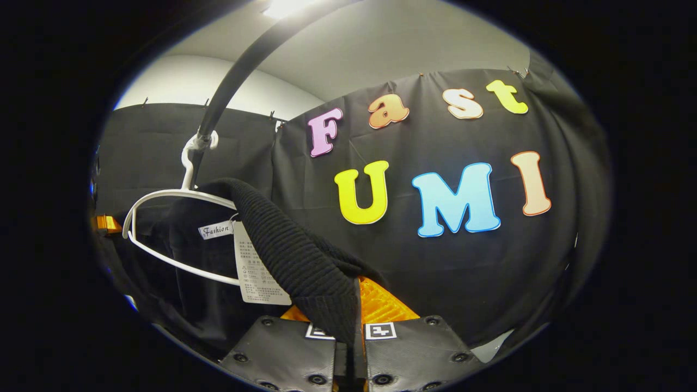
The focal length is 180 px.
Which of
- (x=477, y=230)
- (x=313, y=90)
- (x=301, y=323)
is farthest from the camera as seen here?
(x=313, y=90)

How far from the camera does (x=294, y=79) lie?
181.8 centimetres

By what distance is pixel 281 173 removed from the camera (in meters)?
1.042

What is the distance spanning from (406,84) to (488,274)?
1.148 m

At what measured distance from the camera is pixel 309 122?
3.489ft

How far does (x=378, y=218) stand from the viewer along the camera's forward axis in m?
0.756

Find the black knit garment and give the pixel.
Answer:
[294,261]

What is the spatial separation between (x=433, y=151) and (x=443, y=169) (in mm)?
105

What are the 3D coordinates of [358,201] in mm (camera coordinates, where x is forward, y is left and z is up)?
(827, -35, -5)

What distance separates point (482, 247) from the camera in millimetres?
507

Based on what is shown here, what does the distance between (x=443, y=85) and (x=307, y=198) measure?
1081mm

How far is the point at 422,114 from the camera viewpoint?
0.687 metres

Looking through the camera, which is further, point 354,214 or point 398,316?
point 354,214

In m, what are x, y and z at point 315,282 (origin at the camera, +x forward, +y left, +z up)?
(0.077, 0.018, -0.047)

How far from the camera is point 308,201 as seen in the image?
3.278 ft

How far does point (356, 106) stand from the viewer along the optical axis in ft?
2.965

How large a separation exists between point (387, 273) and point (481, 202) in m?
0.524

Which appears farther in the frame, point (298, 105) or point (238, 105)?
point (298, 105)
